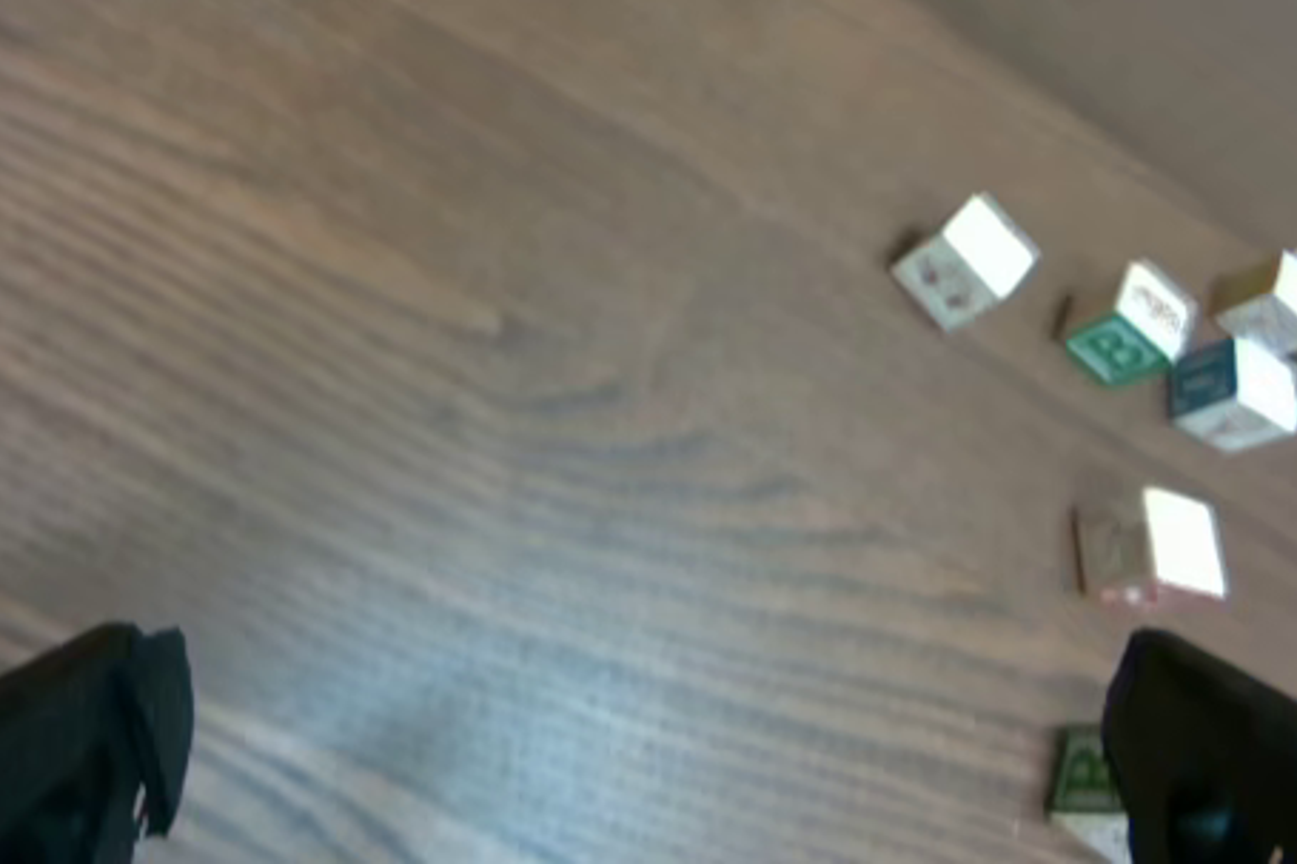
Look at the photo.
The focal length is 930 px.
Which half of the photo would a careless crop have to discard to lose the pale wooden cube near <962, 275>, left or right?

right

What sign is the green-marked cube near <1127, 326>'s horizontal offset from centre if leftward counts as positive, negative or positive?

negative

